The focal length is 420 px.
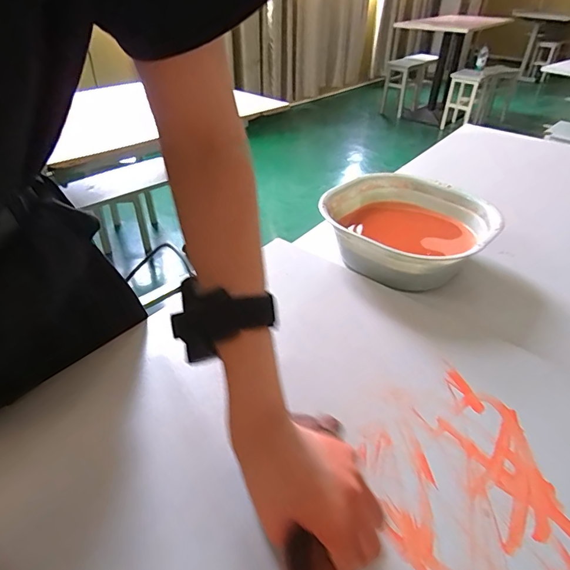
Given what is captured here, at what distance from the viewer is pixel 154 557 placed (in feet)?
1.02

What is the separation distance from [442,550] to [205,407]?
0.23 m

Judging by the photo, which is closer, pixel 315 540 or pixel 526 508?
pixel 315 540

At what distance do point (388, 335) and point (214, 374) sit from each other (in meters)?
0.20

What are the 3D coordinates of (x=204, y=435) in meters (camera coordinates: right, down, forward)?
(-0.074, 0.138, 0.383)

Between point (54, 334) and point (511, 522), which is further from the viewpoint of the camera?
point (54, 334)

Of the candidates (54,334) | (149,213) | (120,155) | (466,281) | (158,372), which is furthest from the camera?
(149,213)

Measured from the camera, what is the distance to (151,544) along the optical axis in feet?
1.04

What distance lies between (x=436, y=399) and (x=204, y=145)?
0.33 m

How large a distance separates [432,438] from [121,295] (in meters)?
0.35

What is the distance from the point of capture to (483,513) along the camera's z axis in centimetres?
33.7

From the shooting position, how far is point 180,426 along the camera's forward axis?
0.39 metres

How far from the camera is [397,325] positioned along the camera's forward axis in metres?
0.50

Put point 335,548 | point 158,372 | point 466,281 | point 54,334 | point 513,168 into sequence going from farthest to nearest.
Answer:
point 513,168 > point 466,281 > point 158,372 > point 54,334 > point 335,548

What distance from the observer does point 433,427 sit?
0.40 metres

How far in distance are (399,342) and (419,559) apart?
221mm

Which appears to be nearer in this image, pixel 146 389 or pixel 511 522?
pixel 511 522

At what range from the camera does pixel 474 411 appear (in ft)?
1.35

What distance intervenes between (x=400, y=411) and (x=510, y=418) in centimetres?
10.7

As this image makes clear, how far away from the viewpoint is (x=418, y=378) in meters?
0.44

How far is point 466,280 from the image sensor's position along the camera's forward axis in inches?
23.72

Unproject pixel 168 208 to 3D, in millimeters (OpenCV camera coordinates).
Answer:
(-581, -379, 2076)

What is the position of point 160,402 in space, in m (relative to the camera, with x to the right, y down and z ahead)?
(-0.122, 0.115, 0.408)
